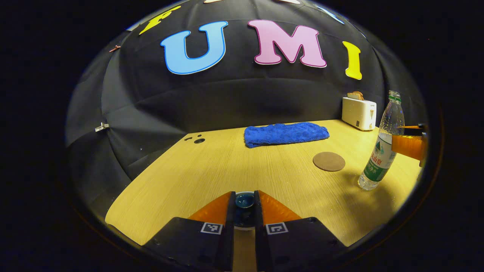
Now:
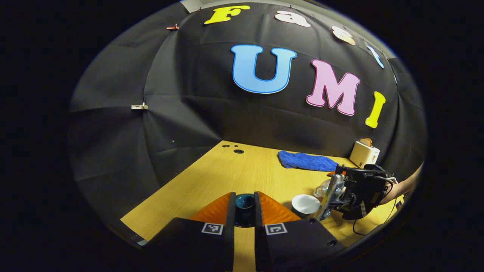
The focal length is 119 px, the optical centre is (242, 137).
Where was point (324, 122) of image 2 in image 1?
[291, 81]
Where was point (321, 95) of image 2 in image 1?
[273, 51]
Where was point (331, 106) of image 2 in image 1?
[292, 61]
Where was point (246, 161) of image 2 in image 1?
[204, 150]
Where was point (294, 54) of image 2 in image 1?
[225, 23]
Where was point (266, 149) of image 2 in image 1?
[233, 130]
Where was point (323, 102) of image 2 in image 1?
[278, 59]
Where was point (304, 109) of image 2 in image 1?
[258, 72]
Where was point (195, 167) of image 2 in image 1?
[150, 170]
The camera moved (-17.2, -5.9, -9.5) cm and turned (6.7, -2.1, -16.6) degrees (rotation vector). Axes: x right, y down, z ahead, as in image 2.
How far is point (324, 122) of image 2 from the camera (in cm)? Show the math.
Match in image 1: (291, 81)
Lens distortion: too large to triangulate
Depth by eye ≈ 57.0 cm
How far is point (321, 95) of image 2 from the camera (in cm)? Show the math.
Match in image 1: (273, 51)
Lens distortion: too large to triangulate
Depth by eye ≈ 50.6 cm
